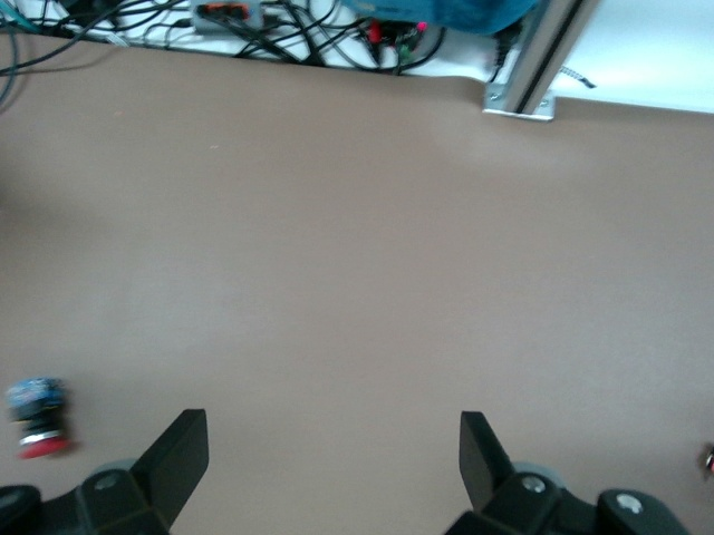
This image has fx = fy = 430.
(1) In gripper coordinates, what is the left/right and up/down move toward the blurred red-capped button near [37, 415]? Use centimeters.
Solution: Left 32.3 centimeters, down 10.9 centimeters.
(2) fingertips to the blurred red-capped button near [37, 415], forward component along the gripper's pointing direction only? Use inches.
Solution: 10.6 inches.
